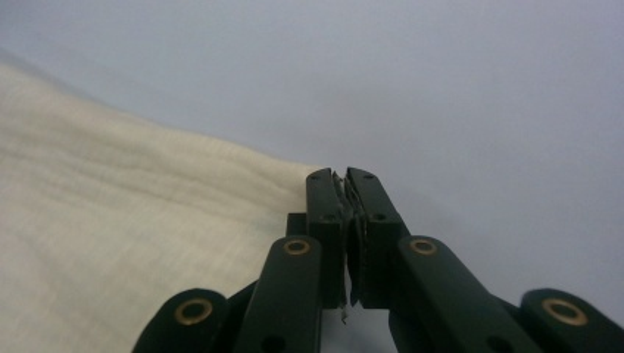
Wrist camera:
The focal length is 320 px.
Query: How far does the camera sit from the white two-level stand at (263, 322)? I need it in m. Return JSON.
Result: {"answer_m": null}
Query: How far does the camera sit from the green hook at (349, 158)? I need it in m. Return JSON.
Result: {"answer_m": null}
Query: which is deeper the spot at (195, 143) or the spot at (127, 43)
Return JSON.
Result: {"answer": "spot at (127, 43)"}
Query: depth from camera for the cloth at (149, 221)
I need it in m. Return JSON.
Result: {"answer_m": 0.131}
